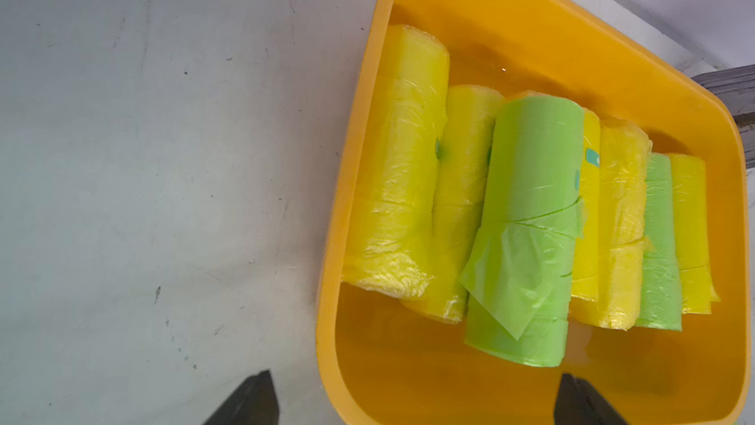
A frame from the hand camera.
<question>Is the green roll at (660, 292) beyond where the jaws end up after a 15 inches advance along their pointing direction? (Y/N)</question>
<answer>N</answer>
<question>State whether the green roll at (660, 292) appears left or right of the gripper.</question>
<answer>That's right.</answer>
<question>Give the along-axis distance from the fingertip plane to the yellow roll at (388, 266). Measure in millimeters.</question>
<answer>Around 89 millimeters to go.</answer>
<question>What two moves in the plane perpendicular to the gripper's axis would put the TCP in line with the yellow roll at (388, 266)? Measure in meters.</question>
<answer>You'd move 0.022 meters left and 0.032 meters down.</answer>
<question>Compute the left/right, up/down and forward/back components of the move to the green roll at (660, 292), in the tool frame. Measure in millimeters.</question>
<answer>The gripper should go 174 millimeters right, 117 millimeters down and 165 millimeters forward.</answer>
